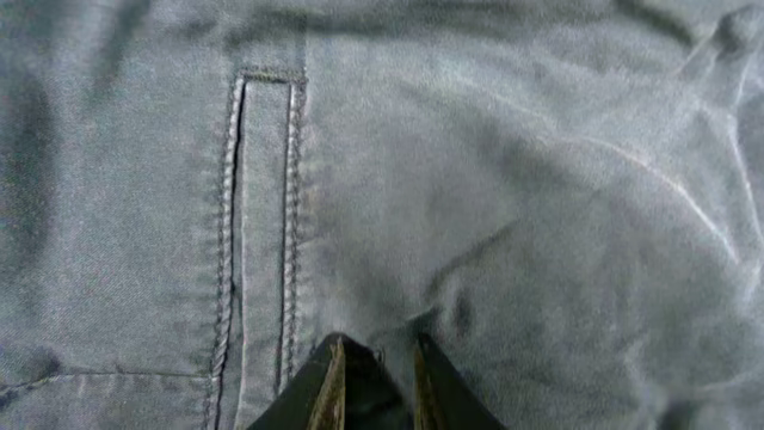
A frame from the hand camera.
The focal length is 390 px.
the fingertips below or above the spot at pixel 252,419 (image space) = above
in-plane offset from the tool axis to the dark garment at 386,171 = right 0.1 inches / up 1.5 inches
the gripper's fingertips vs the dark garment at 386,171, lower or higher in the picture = lower
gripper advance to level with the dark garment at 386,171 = 1.1 inches
